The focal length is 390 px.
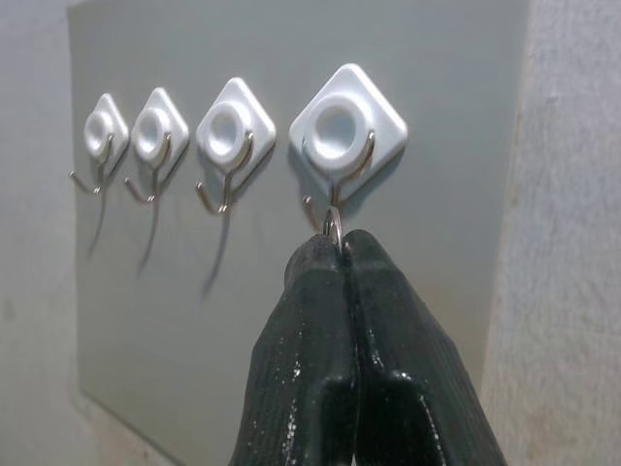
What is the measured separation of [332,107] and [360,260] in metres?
0.088

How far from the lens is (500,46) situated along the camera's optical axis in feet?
0.404

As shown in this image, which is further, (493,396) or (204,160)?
(204,160)

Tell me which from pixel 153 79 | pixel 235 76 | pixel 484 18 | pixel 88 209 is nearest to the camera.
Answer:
pixel 484 18

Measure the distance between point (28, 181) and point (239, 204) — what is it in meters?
0.298

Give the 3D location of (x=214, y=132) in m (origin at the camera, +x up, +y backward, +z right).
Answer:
(0.048, -0.194, -0.048)

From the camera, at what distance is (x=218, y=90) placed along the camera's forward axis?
0.198 metres

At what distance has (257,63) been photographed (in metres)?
0.177

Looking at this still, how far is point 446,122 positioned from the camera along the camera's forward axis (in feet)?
0.438

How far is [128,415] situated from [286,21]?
0.275m

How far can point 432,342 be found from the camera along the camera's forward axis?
2.42 inches

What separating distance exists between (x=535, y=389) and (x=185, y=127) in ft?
0.648

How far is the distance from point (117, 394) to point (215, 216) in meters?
0.175

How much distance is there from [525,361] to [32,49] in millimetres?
410

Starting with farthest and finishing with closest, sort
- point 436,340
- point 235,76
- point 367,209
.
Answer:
point 235,76
point 367,209
point 436,340

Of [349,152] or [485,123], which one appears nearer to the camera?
[485,123]

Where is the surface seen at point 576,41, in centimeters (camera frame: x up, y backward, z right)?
(5.5, -11.4, 7.8)

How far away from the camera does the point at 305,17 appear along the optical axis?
0.538 feet

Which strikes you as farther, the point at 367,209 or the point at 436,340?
the point at 367,209

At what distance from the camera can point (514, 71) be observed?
0.401ft

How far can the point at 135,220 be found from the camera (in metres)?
0.253

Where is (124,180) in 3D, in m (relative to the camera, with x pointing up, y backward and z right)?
(0.032, -0.259, -0.124)

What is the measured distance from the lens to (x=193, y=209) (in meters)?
0.217
